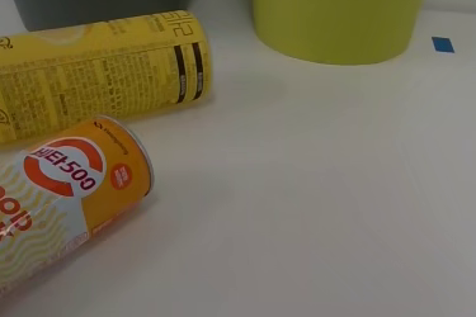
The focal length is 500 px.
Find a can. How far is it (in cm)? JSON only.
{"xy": [42, 204], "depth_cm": 22.1}
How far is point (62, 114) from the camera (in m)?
0.317
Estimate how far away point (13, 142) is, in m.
0.322
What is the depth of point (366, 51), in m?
0.446
